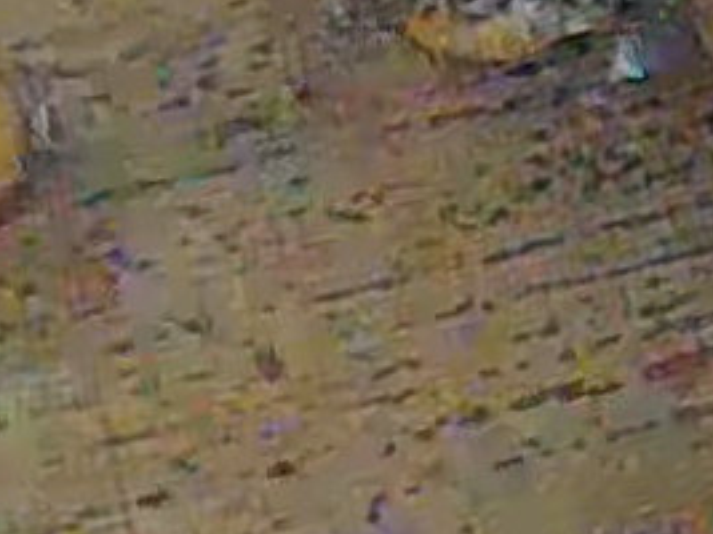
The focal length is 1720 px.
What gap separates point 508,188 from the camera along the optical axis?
1.816 ft

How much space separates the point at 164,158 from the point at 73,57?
0.059 metres

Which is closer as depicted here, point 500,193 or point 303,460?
point 303,460

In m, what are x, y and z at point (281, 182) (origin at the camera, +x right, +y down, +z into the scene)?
(-0.024, -0.027, 0.557)

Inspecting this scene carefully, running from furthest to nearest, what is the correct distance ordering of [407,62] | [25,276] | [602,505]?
[407,62] > [25,276] > [602,505]

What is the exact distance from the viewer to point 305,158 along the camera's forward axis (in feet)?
1.847

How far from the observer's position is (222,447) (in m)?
0.494

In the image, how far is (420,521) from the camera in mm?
476

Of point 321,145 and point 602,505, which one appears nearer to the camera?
point 602,505

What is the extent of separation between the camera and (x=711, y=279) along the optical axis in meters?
0.530

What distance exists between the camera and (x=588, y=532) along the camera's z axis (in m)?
0.470

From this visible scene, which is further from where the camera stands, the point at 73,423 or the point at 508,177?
the point at 508,177

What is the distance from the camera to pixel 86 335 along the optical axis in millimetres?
519

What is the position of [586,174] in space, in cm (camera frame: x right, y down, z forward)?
(7.4, -3.0, 55.5)

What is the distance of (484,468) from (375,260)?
0.275 feet

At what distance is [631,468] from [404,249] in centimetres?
10.5

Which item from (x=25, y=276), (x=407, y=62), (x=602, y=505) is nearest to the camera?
(x=602, y=505)

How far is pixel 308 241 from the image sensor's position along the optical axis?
0.541 meters

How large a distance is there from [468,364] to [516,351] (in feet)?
0.051

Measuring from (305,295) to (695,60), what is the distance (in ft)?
0.508

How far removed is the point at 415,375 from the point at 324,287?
0.144ft

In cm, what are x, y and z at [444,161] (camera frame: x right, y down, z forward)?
(2.9, -3.4, 55.9)

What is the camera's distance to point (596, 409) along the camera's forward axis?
0.496 meters
